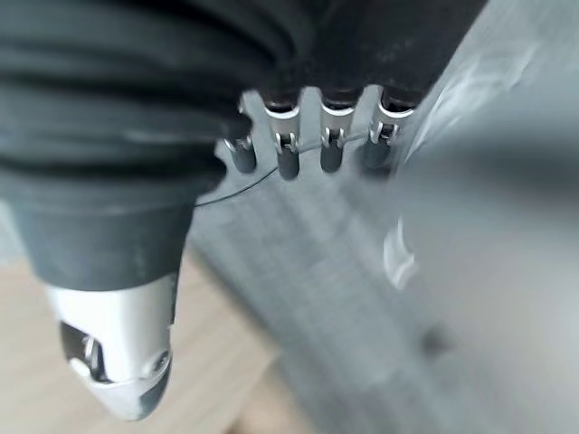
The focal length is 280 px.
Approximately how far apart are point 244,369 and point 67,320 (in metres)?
0.681

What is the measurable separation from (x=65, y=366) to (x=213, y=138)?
50.2cm

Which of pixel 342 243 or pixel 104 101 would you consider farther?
pixel 342 243

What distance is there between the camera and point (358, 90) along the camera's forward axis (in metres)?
0.095

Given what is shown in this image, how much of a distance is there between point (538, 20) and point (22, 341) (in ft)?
3.228

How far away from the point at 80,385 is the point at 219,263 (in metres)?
0.403

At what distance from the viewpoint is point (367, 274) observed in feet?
2.163

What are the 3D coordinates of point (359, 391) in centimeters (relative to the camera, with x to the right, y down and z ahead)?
(20.9, 40.1, 70.8)

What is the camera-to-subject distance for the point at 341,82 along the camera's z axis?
82 millimetres

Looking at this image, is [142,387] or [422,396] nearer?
[142,387]

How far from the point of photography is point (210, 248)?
76.5 centimetres

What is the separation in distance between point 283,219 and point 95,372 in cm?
63.0

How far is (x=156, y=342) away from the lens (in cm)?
7.3

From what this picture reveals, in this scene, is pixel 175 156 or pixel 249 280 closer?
pixel 175 156

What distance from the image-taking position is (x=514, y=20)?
50.6cm

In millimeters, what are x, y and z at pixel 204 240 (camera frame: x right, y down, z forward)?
(-190, 27, 766)

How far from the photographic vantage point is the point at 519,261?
0.162m

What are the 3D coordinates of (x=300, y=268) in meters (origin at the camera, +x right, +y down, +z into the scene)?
(0.063, 0.093, 0.702)

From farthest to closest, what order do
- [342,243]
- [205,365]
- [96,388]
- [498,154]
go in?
[342,243] → [205,365] → [498,154] → [96,388]

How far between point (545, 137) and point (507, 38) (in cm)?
55.3

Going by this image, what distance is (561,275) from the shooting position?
14.3 cm

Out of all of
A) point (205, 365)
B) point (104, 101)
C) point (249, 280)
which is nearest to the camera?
point (104, 101)

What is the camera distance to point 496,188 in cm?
17.1
